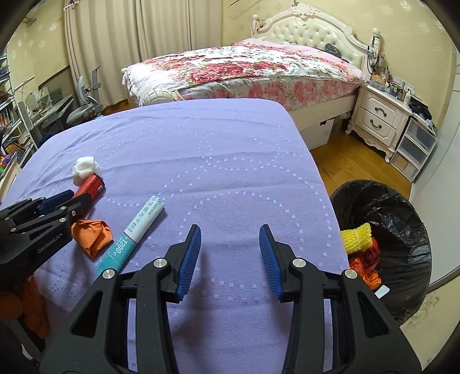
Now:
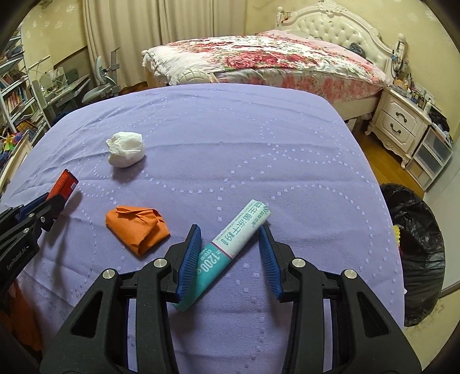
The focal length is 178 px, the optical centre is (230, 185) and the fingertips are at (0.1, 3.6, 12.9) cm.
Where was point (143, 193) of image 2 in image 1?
[99, 208]
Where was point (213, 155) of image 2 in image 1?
[154, 172]
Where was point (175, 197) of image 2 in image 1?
[119, 210]
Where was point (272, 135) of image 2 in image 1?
[209, 148]
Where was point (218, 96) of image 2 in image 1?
[171, 115]
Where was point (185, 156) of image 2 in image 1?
[132, 175]
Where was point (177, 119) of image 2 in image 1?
[132, 142]
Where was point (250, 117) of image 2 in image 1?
[194, 132]
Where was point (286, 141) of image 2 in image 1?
[222, 152]
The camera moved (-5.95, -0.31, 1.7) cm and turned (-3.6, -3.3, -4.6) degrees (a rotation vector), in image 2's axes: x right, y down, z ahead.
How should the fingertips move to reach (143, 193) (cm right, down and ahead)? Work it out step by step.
Same point in image 1: (99, 208)
Lens distortion: too large to triangulate
Depth ≈ 15.2 cm
Right of the camera ≈ -8.1 cm
Down from the camera ≈ 0.7 cm
From the fingertips = (right, down, depth) - fingertips = (-8.1, 0.7, 15.2) - (0.1, 3.6, 12.9) = (-8.2, -2.9, 2.3) cm
Between the fingers? no
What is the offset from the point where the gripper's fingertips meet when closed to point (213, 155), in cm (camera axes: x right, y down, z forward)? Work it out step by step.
Same point in image 1: (154, 172)
Lens distortion: too large to triangulate
Depth ≈ 18.0 cm
Right of the camera = (x - centre x) * depth / focal length = (213 - 230) * 18.0 / 178 = -1.7 cm
Down from the camera = (y - centre y) * depth / focal length = (155 - 185) * 18.0 / 178 = -3.0 cm
From the fingertips = (right, down, depth) - fingertips = (-1.7, -3.0, 18.0) - (0.1, 3.6, 12.9) = (-1.8, -6.6, 5.1) cm
Between the fingers? no
